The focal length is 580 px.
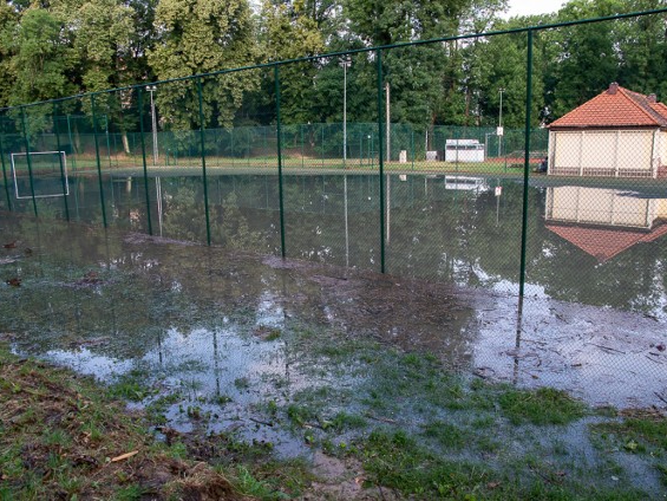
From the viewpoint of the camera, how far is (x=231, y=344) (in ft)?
19.3

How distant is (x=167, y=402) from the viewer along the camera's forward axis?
4.57 metres

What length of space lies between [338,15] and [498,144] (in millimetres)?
22611

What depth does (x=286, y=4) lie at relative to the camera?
174 feet

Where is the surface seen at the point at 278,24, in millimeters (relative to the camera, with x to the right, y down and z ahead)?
(-4711, -19189, 49649)

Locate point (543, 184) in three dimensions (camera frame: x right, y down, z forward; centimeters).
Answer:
(660, -206, 1834)

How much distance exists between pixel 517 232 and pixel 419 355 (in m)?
7.93

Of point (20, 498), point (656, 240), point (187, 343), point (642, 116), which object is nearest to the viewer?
point (20, 498)

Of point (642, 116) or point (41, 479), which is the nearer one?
point (41, 479)

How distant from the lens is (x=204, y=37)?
147ft

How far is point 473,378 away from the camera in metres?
4.89

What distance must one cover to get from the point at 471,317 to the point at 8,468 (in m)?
4.67

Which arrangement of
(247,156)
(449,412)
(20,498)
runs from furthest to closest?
1. (247,156)
2. (449,412)
3. (20,498)

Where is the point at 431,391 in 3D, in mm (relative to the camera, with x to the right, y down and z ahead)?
(779, 1122, 4649)

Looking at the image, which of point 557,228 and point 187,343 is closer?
point 187,343

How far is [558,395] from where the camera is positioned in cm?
451

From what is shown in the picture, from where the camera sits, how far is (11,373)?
4900 mm

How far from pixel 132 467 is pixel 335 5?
5418cm

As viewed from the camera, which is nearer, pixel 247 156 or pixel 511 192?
pixel 511 192

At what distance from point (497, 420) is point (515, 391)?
525 millimetres

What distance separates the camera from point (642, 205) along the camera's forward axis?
53.4ft

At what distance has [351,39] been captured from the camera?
1723 inches

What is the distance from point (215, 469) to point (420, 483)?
1181 mm
